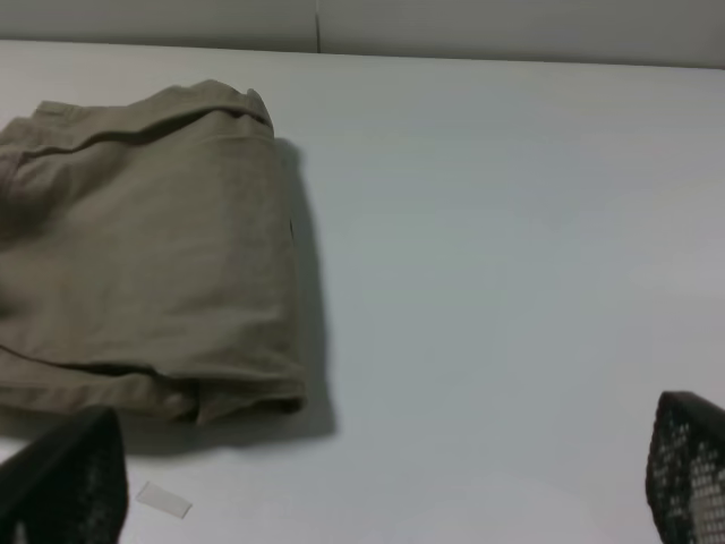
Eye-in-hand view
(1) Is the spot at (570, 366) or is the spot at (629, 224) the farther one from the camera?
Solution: the spot at (629, 224)
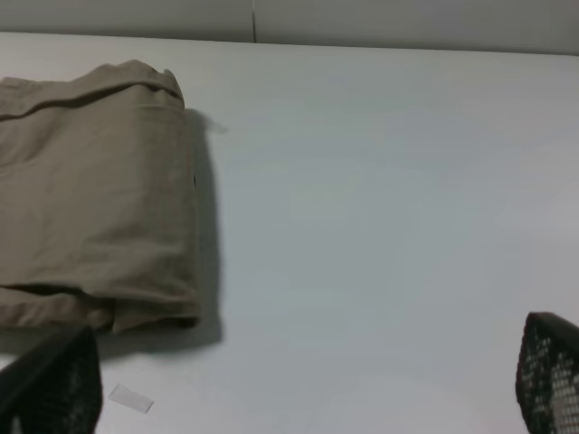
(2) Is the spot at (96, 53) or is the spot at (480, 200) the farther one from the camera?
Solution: the spot at (96, 53)
